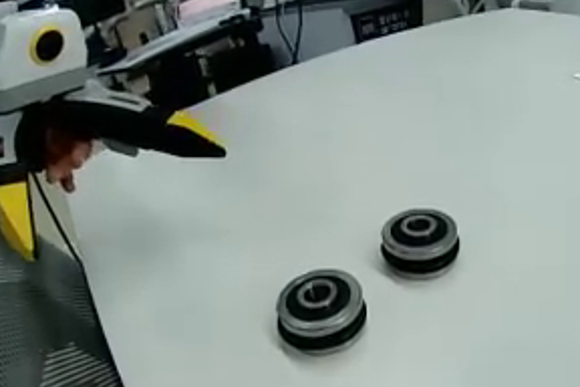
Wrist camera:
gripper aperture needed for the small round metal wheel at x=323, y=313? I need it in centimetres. Approx. 4.0 centimetres.
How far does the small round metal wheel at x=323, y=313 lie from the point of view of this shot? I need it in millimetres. Approx. 192 millimetres.
